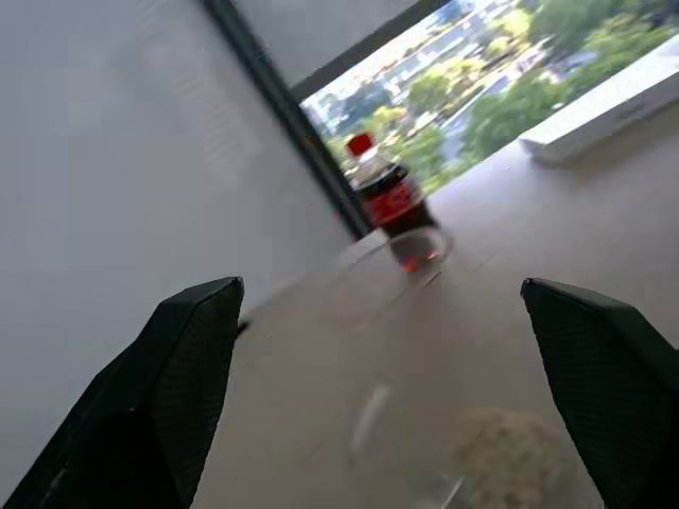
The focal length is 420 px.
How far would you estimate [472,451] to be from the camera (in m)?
0.214

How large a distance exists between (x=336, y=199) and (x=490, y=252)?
1.585 feet

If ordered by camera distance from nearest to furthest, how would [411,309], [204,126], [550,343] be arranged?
[550,343]
[411,309]
[204,126]

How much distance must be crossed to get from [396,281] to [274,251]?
1.483 feet

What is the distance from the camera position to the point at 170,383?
6.2cm

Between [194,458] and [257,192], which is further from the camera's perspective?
[257,192]

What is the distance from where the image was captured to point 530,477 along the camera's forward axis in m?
0.186

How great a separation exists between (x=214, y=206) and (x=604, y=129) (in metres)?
0.645

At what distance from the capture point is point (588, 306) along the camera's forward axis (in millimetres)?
76

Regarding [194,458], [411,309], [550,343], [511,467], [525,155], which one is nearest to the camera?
[194,458]

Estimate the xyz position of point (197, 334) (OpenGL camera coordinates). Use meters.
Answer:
(-0.025, -0.014, -0.073)

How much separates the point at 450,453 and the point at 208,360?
18.6cm

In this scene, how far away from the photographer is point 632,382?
0.212 feet

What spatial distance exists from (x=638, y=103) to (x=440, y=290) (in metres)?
0.303

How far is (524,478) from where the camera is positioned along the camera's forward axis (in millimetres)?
187

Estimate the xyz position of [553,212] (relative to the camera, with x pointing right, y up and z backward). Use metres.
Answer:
(0.191, 0.038, -0.377)

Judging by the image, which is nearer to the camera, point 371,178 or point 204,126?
point 371,178

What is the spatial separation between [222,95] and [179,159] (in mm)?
144

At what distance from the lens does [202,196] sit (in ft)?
2.673

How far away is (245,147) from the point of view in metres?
0.809

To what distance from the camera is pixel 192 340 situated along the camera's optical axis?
7.0 centimetres

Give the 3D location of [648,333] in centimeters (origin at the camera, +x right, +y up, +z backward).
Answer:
(5.0, -1.3, -6.8)

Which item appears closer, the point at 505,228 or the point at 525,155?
the point at 505,228
